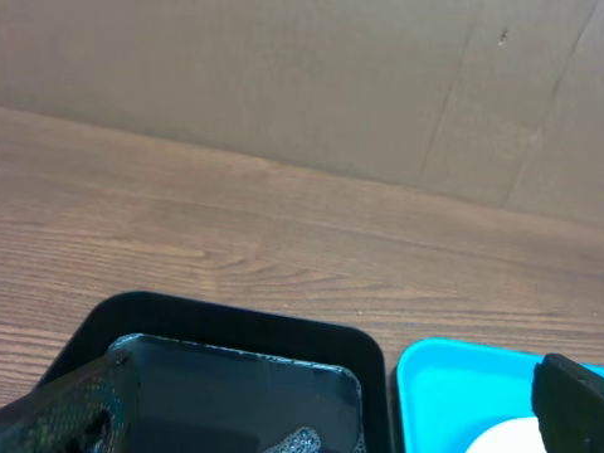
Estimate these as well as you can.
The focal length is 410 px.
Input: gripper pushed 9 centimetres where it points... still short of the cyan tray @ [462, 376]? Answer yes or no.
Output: Yes.
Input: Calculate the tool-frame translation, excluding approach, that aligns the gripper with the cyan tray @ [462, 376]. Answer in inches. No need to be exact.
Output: right: 4, then down: 7
